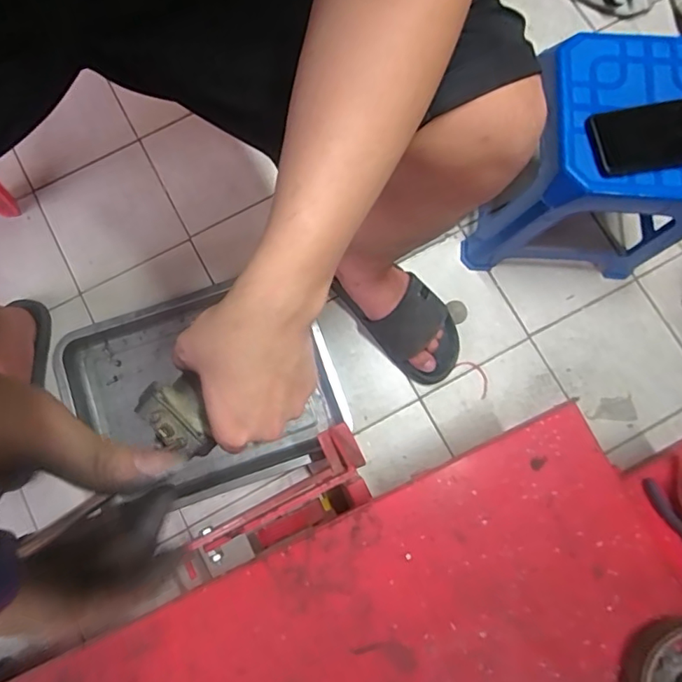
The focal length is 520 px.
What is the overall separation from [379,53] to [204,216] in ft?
2.07

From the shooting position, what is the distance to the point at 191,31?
14.15 inches

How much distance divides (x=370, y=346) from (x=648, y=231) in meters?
0.46

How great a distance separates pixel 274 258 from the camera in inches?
10.98

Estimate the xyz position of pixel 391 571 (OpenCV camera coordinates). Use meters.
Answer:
(0.051, 0.259, 0.631)

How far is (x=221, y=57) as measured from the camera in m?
0.37

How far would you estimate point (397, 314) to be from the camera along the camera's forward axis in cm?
80.1

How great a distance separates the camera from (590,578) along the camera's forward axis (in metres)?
0.67

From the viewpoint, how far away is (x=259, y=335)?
0.29 m

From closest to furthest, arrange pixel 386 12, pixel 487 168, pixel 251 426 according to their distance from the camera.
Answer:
1. pixel 386 12
2. pixel 251 426
3. pixel 487 168

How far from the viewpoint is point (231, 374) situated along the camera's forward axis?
29.6 centimetres

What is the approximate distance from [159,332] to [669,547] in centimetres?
70.1

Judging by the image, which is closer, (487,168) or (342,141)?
(342,141)

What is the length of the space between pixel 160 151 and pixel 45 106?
471mm

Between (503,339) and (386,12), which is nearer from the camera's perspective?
(386,12)

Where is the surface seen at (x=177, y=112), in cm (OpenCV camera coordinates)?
(-28.2, -39.5, 82.9)

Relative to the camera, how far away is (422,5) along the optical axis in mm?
256

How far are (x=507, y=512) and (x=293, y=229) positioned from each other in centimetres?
50.8

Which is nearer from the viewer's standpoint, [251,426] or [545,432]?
[251,426]

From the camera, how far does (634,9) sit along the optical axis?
0.98 meters

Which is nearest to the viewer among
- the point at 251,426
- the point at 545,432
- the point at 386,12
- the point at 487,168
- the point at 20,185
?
the point at 386,12

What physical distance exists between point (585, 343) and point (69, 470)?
876 millimetres

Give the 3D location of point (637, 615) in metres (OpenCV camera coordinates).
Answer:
(0.322, 0.302, 0.665)
